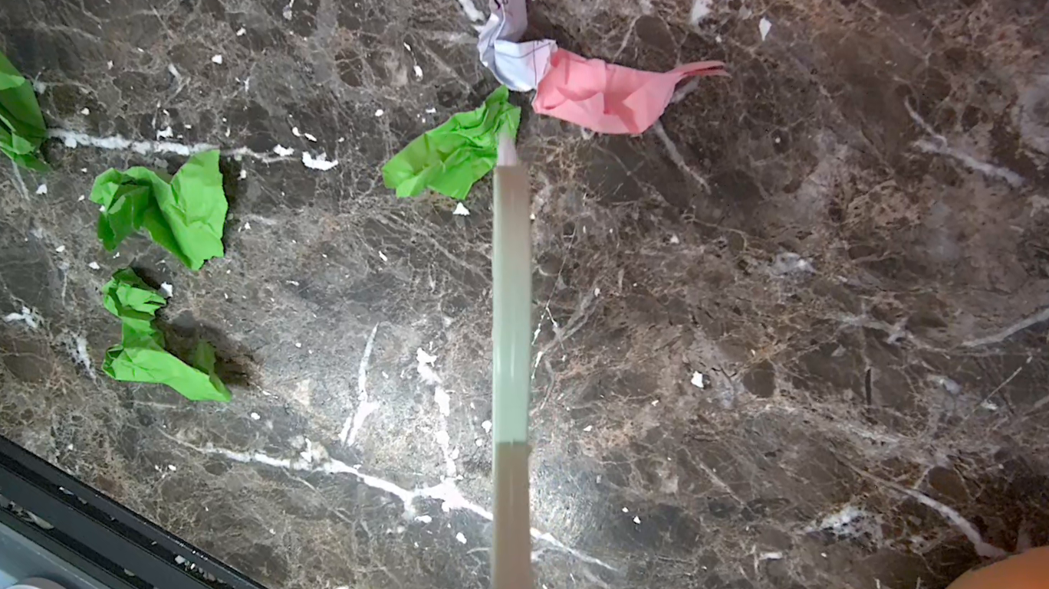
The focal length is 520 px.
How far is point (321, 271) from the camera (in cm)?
29.7
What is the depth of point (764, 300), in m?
0.25
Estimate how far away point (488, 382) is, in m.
0.29
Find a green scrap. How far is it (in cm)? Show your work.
Pixel: (446, 161)
Endpoints: (398, 195), (520, 117)
Size in the image = √((520 − 398)² + (195 − 117)²) = 145 px
Real size ≈ 7.1 cm
Depth = focal length × real size / size in the image = 520 × 7.1 / 145 = 25.5 cm
